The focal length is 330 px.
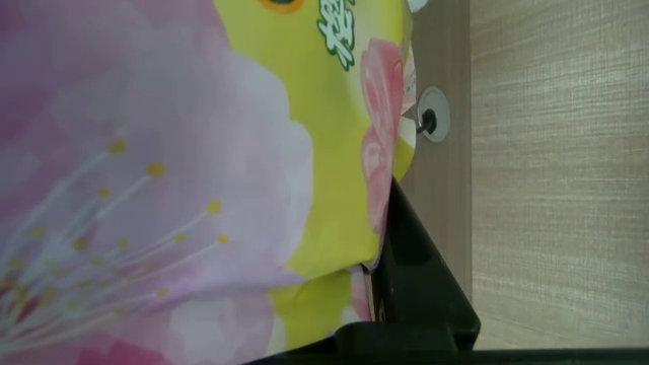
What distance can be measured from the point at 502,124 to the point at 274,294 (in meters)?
0.382

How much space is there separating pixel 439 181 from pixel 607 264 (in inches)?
6.49

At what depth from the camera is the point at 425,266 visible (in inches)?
3.19

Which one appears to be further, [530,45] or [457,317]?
[530,45]

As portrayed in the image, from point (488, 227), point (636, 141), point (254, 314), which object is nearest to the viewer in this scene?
point (254, 314)

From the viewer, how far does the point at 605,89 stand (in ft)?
0.988

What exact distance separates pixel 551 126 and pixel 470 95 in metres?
0.095

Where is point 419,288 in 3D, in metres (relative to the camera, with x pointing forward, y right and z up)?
(0.076, 0.022, -0.024)

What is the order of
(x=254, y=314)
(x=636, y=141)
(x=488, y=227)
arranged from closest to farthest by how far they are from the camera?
(x=254, y=314) < (x=636, y=141) < (x=488, y=227)

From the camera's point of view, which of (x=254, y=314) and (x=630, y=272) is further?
(x=630, y=272)

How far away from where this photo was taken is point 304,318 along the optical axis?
0.067 meters

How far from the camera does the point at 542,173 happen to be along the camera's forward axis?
341 mm

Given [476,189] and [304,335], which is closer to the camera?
[304,335]

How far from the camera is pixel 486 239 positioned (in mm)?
384

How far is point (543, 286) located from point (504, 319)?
6.0 cm

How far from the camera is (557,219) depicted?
33.1 centimetres

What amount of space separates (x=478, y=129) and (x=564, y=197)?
0.379 ft

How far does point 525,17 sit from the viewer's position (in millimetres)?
351

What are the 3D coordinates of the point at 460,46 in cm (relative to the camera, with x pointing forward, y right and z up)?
(38.2, 16.0, 15.9)

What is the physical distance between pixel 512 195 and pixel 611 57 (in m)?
0.153

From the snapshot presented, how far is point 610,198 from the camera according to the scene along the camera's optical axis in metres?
0.299

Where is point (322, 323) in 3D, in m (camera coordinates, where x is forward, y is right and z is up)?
(0.068, 0.000, -0.029)

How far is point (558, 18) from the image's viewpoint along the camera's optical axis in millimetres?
329
